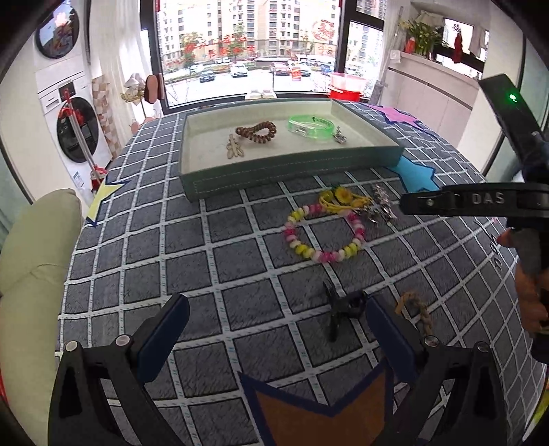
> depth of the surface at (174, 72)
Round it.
The distance between the lens and the surface at (174, 72) is 1.34 m.
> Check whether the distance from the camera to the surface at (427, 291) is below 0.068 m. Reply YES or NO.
NO
